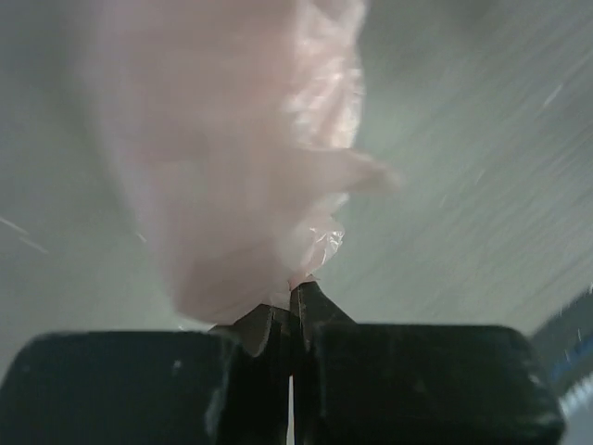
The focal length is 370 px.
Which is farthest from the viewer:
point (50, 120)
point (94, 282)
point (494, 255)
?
point (494, 255)

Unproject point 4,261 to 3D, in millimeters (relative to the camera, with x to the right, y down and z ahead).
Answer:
(-172, 22, 211)

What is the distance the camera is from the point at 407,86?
24.4 cm

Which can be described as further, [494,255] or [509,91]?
[494,255]

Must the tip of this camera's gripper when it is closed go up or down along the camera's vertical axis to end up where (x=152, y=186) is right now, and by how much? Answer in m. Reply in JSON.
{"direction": "up", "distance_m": 0.041}

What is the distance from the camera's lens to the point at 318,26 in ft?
0.714

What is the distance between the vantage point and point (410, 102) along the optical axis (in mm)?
247

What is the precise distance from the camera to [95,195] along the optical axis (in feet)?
0.702

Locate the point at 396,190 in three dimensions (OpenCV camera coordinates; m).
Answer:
(0.071, -0.024, 0.262)

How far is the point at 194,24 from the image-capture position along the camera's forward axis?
0.203 metres

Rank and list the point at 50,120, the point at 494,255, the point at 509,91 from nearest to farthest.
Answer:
the point at 50,120 < the point at 509,91 < the point at 494,255

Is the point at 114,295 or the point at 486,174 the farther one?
the point at 486,174

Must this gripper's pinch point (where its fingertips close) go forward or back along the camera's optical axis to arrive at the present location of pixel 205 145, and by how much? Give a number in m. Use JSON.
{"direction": "forward", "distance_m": 0.072}

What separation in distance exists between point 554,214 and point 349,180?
0.195 meters

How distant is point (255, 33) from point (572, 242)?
31.8cm

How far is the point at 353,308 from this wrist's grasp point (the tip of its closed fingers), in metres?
0.147

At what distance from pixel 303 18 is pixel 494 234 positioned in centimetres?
22.0

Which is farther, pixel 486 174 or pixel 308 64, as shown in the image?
pixel 486 174

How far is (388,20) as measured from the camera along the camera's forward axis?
229 millimetres

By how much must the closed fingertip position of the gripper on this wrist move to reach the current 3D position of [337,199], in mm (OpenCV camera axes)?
(31, -35, 100)

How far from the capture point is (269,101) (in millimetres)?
221

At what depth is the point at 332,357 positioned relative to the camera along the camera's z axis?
3.4 centimetres

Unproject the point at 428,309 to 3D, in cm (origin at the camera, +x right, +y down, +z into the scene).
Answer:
(10.8, 7.0, 30.0)

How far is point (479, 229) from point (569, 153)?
9.8cm

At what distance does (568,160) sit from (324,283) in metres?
0.225

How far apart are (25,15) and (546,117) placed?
1.130 feet

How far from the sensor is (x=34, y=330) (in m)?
0.226
